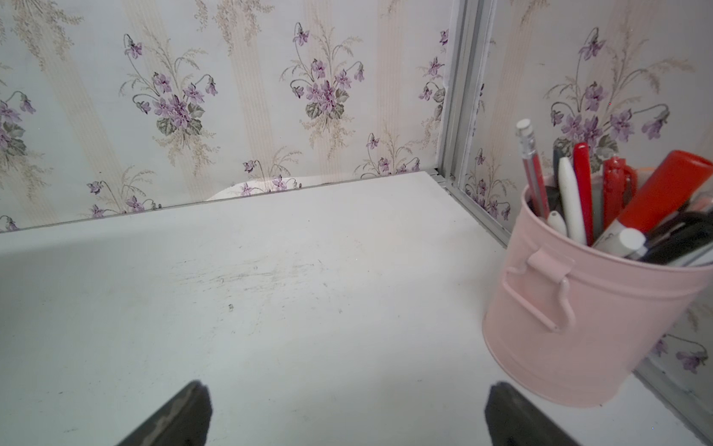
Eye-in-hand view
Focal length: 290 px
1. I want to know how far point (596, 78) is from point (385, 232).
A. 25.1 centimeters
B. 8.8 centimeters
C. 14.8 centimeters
A
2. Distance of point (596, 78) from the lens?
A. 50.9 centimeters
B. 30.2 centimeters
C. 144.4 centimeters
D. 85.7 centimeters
B
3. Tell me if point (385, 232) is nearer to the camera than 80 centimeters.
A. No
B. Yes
B
